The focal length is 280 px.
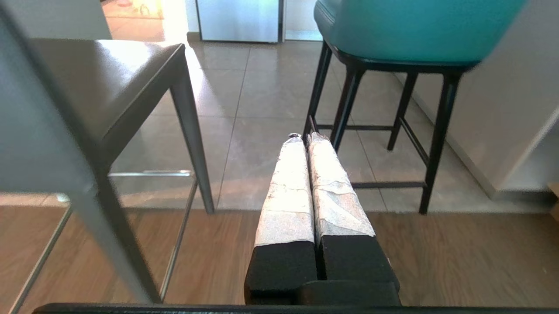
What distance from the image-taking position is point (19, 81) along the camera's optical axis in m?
0.238

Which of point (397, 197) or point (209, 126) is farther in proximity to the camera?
point (209, 126)

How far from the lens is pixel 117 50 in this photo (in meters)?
0.548

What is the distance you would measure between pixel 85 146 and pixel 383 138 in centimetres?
126.8

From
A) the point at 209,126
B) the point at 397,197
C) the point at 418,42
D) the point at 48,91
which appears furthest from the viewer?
the point at 209,126

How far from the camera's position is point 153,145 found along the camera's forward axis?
4.062ft

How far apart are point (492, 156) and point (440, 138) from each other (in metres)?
0.310

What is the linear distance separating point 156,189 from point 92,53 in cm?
60.4

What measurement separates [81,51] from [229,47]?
70.48 inches

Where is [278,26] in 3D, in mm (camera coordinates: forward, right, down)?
(2215, -21, -1057)

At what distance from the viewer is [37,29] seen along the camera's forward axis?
818 mm

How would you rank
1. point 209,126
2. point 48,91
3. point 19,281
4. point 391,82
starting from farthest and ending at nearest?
point 391,82, point 209,126, point 19,281, point 48,91

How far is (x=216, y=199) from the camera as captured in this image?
102.0cm

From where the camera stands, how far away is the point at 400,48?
1.991ft

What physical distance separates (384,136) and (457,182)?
0.369 meters

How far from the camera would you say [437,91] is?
1.334 m

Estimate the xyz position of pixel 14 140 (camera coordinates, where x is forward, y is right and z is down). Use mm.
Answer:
(270, -255, -20)

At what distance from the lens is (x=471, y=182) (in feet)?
3.741

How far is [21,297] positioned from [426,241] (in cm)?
108.6

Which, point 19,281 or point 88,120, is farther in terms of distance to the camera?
point 19,281

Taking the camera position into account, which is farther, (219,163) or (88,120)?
(219,163)

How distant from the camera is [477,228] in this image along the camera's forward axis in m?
0.968

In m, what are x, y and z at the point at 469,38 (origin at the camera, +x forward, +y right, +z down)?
(0.599, 0.399, -0.262)
